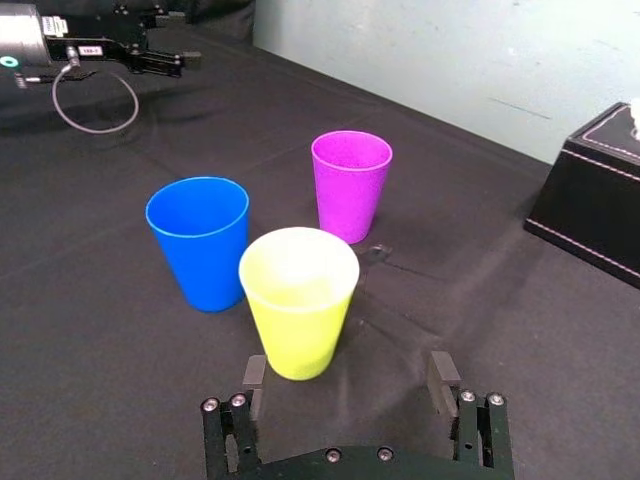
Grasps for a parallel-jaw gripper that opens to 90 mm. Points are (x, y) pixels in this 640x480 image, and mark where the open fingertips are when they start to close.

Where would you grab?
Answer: [[225, 299], [371, 299]]

